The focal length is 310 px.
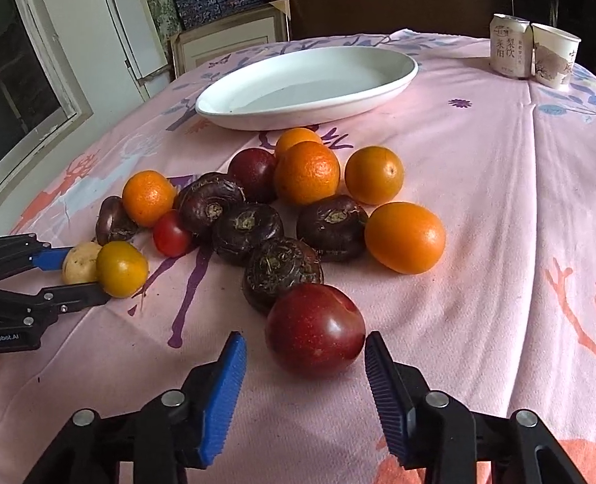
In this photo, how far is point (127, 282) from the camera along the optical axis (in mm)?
181

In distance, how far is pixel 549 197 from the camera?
0.162m

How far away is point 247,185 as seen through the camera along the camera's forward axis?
0.206 meters

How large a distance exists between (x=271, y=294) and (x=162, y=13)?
69.34 inches

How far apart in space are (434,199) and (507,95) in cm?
22.6

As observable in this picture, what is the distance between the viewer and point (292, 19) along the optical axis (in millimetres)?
1060

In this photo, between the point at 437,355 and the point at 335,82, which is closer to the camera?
the point at 437,355

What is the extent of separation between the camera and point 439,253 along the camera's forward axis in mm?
139

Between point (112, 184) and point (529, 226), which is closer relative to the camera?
point (529, 226)

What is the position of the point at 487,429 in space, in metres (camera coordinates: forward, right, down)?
(0.060, 0.049, 0.048)

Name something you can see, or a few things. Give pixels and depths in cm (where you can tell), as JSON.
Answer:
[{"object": "paper cup", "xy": [554, 53]}, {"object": "dark red plum", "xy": [315, 330], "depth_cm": 10.7}, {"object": "can", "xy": [508, 45], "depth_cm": 28.6}]

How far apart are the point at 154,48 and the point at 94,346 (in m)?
1.629

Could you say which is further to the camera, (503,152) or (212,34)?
(212,34)

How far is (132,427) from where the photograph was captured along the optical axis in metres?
0.062

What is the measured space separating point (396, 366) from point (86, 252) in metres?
0.218

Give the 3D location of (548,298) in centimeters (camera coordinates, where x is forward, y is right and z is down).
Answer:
(12.0, 12.6, 2.7)

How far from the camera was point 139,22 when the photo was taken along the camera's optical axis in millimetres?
1113

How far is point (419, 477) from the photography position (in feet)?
0.279
